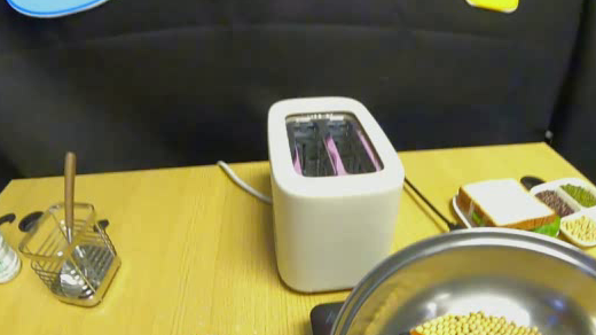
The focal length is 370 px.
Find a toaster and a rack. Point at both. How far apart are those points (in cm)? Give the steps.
Toaster: at (335, 197), depth ≈ 31.4 cm
Rack: at (73, 261), depth ≈ 33.8 cm
Offset in the image plane ≈ 29.4 cm
Depth offset = 33.8 − 31.4 = 2.4 cm
Straight-line distance = √(offset in the image plane² + depth offset²) = √(29.4² + 2.4²) = 29.5 cm
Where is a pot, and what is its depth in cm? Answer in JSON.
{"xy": [489, 329], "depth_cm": 26.6}
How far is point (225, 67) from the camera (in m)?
0.66
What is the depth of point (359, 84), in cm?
72.2
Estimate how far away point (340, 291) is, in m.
0.41
